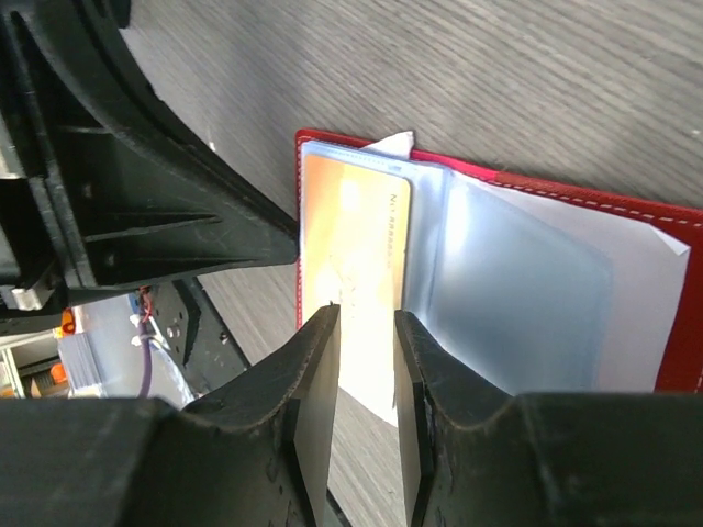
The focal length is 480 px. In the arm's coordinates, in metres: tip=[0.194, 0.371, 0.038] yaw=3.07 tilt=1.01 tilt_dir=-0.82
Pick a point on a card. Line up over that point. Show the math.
Card: at (354, 235)
Spot straight below the gripper: (408, 304)
Gap right in the picture ≈ -0.021 m
Gap up in the picture ≈ 0.022 m
Picture right, in the arm's axes = (cos(yaw), sin(yaw)) = (cos(3.07), sin(3.07)) = (-0.997, 0.072)
Picture up, in the arm's axes = (-sin(yaw), cos(yaw)) = (-0.072, -0.997)
Move = gap right * picture right + gap up * picture up = -0.021 * (-0.997, 0.072) + 0.022 * (-0.072, -0.997) = (0.019, -0.023) m
Target = tip + move = (0.194, 0.371) + (0.019, -0.023) = (0.213, 0.348) m
Length of the move = sqrt(0.019^2 + (-0.023)^2) = 0.030 m
Lined up before the move (within 0.02 m)? 0.030 >= 0.02, so no
